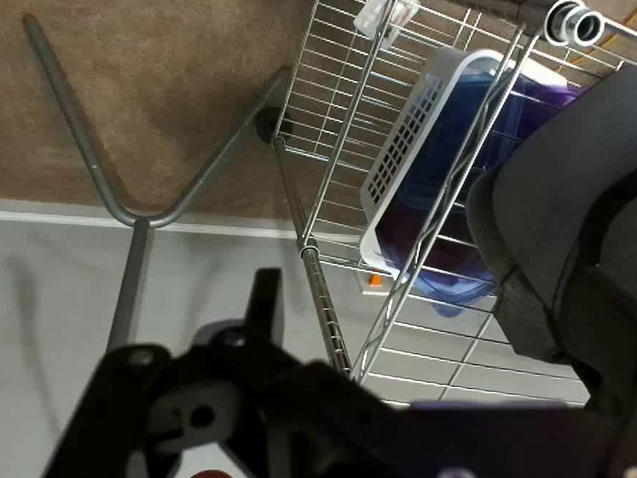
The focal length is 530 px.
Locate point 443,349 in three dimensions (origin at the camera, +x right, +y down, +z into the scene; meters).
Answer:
(0.271, 0.240, 1.142)

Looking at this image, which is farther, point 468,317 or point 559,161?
point 468,317

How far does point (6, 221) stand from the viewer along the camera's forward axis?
1.249m

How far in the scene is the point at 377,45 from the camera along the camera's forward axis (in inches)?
25.79

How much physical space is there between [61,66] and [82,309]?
53.9cm

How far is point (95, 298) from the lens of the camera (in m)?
1.086

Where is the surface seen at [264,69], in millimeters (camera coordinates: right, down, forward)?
(-127, -400, 1253)

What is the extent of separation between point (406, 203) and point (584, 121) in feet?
0.863

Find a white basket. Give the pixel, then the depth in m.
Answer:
(403, 153), 0.620 m

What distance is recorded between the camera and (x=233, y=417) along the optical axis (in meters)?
0.118

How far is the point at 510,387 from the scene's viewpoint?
1069mm

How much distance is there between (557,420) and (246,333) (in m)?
0.065

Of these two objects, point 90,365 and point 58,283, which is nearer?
point 90,365

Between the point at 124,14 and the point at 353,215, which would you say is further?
the point at 353,215

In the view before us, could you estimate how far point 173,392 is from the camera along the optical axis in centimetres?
10.8

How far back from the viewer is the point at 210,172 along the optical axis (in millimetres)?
1178

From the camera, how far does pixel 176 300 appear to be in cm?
112.2

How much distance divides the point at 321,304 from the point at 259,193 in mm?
785
